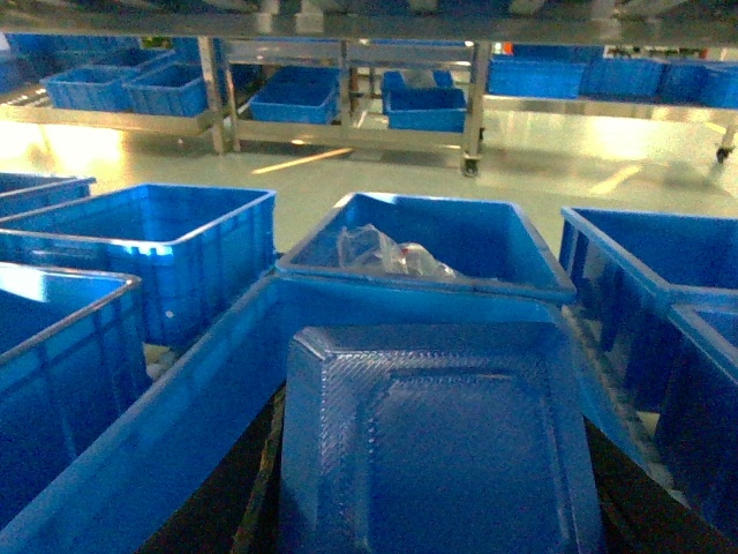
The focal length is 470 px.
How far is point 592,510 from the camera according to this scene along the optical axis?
63 millimetres

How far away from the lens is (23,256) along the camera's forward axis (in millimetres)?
657

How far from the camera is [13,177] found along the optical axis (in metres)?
1.113

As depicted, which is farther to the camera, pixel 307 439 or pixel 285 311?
pixel 285 311

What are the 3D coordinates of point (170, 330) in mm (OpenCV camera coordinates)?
(-302, 62, 668)

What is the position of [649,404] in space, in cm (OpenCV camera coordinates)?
(33.6, 14.6, 57.3)

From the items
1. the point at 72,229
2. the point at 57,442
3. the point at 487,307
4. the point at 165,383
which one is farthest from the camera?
the point at 72,229

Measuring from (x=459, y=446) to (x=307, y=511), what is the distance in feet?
0.075

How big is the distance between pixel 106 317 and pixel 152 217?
25.52 inches

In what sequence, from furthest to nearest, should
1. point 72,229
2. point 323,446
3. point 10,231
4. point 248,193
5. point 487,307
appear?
point 248,193 → point 72,229 → point 10,231 → point 487,307 → point 323,446

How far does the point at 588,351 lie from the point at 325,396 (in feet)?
2.366

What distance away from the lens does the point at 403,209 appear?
969 millimetres

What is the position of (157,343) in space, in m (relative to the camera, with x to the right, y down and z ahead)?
(-0.324, 0.082, 0.676)

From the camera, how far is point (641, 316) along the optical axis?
0.566 m

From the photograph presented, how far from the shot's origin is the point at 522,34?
73.3 centimetres

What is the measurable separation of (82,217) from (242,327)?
2.007 ft

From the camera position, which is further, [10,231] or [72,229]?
[72,229]

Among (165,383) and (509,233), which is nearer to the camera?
(165,383)

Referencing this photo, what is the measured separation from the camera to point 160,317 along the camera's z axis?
0.666m

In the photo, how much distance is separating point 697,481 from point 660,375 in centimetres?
12.5

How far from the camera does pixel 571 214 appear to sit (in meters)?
0.886

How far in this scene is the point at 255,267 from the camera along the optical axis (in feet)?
3.061

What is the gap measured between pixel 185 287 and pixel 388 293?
32.1 cm
